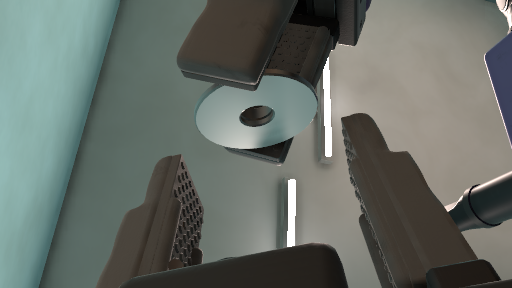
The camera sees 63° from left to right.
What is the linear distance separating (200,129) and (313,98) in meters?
0.04

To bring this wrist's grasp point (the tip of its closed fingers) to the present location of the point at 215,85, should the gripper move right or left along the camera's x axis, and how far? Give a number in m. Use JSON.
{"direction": "left", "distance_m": 0.019}

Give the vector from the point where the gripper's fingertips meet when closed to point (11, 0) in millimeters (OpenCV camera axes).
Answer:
(-443, -265, 586)

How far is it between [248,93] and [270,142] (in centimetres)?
3.6

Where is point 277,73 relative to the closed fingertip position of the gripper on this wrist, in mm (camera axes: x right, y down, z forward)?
(3, -32, -17)

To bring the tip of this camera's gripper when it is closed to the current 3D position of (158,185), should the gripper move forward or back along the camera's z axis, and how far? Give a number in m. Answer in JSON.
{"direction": "back", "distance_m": 0.021}

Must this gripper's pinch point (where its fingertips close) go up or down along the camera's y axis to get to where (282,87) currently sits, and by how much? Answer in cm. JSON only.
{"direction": "up", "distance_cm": 2.8}

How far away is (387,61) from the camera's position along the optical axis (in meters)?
2.27

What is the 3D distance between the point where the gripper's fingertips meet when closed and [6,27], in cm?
77.0

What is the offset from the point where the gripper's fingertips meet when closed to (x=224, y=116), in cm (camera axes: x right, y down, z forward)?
(-1.7, -1.9, -0.1)

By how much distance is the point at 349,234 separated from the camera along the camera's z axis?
1.74 metres

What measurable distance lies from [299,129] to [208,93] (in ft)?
0.15

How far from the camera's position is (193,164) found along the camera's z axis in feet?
5.54

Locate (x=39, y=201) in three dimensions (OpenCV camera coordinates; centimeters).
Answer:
(-61.2, 16.2, 117.3)

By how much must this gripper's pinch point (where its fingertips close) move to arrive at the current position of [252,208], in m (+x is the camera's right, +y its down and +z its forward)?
(-0.019, 0.252, 1.517)

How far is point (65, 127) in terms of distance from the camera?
1323 mm

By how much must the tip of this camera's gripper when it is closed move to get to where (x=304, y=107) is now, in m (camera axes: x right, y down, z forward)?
(0.014, -0.022, 0.001)

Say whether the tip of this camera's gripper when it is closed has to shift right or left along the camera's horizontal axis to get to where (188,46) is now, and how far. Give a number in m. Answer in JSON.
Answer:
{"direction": "left", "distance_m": 0.027}

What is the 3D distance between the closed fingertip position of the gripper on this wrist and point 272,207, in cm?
156.4

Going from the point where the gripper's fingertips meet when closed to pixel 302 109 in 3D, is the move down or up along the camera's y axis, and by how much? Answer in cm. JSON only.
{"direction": "up", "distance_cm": 2.2}
